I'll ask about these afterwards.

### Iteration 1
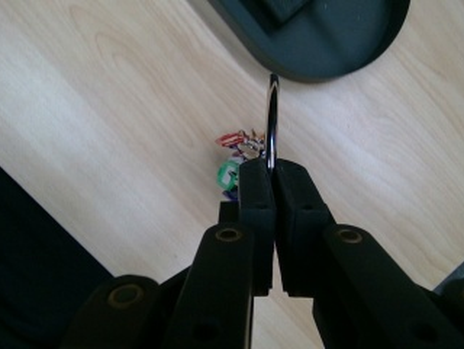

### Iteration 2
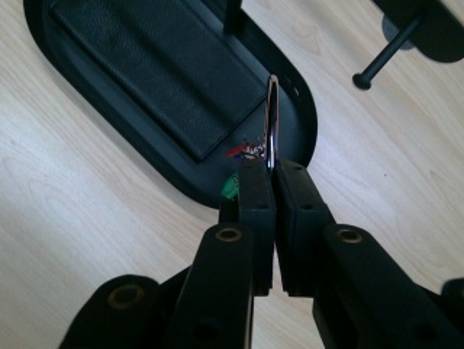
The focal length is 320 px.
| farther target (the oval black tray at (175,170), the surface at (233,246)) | oval black tray at (175,170) |
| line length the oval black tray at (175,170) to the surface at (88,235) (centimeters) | 10.2 |
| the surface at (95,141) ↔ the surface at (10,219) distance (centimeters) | 10.3 |
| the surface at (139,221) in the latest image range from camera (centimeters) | 30.4 |
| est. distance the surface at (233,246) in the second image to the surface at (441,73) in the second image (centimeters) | 36.7 |
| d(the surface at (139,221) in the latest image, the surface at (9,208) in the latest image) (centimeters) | 11.7 |
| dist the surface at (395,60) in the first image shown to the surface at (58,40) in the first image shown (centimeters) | 30.5 |
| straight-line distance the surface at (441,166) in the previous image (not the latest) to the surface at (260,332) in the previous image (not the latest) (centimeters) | 24.8 |
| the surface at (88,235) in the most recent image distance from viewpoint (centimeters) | 30.0 |
